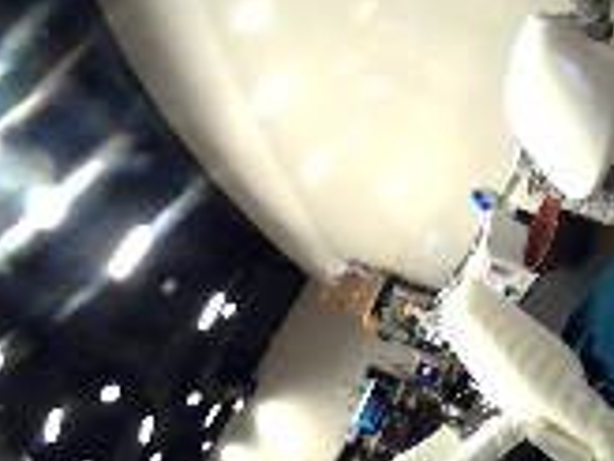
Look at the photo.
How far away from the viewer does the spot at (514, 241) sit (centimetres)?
about 64.1 cm
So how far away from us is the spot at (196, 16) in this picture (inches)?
about 59.8 in
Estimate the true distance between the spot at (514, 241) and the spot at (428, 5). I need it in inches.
about 27.0 in
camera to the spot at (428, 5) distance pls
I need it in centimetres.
about 51.2 cm
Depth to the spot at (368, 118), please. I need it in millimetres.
about 1030 mm
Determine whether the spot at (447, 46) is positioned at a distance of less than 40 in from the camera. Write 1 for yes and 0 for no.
1
